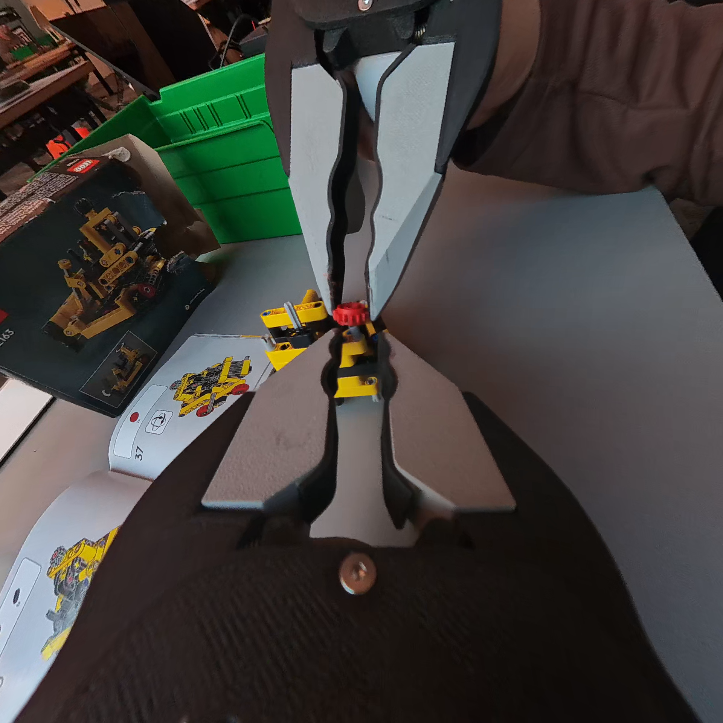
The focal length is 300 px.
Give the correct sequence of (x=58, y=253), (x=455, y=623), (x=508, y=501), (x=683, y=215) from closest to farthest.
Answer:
(x=455, y=623) < (x=508, y=501) < (x=58, y=253) < (x=683, y=215)

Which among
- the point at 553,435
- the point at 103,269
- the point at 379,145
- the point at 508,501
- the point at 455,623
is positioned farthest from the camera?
the point at 103,269

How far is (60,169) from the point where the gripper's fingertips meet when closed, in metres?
0.226

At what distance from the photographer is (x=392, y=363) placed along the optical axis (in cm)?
10.7

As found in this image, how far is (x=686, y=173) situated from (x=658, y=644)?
0.925ft

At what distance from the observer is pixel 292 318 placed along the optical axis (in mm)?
156

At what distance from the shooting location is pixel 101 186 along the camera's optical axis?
0.196m

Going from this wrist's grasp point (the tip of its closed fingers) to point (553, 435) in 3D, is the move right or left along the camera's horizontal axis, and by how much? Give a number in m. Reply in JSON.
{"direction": "right", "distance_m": 0.098}

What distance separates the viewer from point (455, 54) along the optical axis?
4.15 inches

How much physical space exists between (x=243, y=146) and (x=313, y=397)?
24.4 cm

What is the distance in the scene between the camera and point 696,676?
103 millimetres

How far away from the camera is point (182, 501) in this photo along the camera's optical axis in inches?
2.53

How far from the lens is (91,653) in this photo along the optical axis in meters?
0.045

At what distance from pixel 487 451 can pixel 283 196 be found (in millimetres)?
282

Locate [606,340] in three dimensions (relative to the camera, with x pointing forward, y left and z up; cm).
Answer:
(17.4, -14.1, 1.2)

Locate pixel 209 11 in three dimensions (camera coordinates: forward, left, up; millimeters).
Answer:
(2427, 1216, 2800)

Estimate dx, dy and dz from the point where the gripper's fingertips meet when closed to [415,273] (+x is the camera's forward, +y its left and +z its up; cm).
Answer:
(8.9, -4.3, 5.5)

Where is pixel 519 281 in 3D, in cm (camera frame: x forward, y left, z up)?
(21.1, -11.0, 5.6)

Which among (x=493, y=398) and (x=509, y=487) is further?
(x=493, y=398)

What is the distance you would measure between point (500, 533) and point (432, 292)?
0.190m

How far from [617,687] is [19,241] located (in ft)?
0.911

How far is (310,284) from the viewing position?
0.876ft

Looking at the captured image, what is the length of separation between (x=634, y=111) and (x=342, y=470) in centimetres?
28.8

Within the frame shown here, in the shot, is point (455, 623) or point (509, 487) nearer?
point (455, 623)

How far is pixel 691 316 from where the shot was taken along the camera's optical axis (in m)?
0.169

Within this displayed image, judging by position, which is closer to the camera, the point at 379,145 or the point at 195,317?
the point at 379,145

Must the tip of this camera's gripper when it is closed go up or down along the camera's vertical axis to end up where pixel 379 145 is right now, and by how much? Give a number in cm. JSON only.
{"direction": "up", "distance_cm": 7.0}
